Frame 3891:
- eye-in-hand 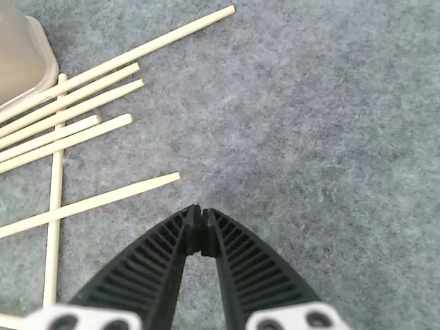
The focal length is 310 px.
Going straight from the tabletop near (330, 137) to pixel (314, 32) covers 0.067 m.
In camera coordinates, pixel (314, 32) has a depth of 0.182 m.
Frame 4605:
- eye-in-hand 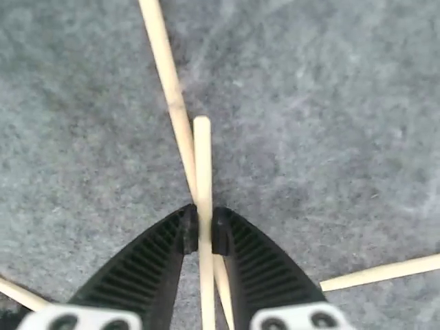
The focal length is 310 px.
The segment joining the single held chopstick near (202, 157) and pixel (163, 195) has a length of 0.024 m.
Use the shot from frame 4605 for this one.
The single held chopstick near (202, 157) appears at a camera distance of 0.113 m.
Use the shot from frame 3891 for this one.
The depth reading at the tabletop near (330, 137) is 0.162 m.
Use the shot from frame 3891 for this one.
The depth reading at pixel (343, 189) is 0.153 m.
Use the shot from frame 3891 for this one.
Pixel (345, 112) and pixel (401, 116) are 0.027 m apart.
